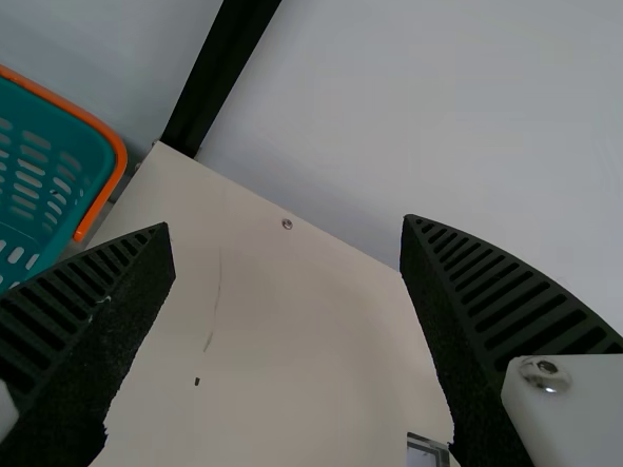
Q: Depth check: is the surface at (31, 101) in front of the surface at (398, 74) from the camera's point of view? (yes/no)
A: yes
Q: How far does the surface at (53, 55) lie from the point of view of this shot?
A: about 44 centimetres
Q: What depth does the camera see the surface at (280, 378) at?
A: about 38 centimetres
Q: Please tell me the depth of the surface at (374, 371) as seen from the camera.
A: about 44 centimetres
